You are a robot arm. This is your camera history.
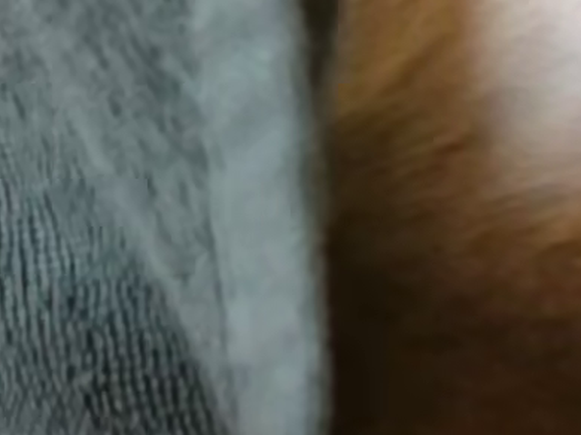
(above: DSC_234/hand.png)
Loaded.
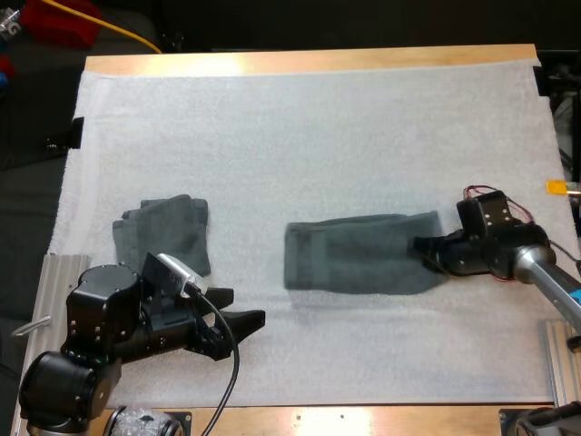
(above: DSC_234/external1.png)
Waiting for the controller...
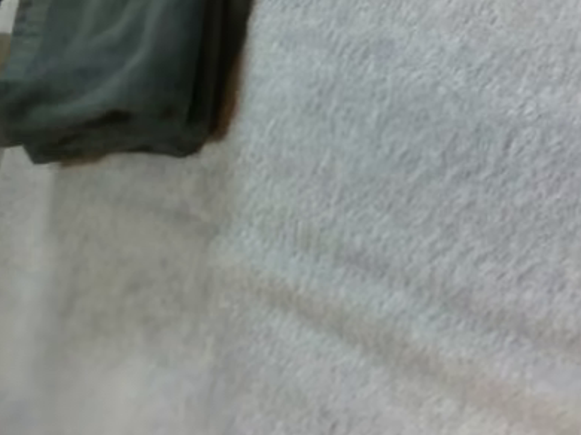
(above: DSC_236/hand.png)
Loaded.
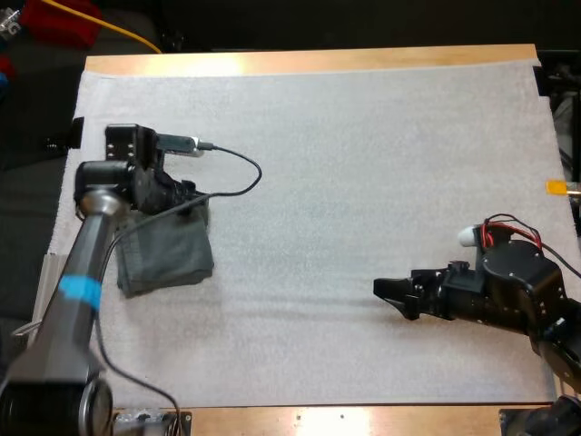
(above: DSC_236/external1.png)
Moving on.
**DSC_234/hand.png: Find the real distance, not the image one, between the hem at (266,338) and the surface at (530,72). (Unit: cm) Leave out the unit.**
4.7

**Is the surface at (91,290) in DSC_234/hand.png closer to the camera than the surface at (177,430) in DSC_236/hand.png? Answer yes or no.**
Yes.

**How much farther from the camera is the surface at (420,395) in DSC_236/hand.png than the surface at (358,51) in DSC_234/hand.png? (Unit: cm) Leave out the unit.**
25.5

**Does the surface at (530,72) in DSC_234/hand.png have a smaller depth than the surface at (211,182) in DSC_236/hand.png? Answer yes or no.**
Yes.

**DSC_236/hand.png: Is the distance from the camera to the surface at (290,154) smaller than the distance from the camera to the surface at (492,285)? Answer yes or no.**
No.

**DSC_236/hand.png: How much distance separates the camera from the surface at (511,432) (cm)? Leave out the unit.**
34.3

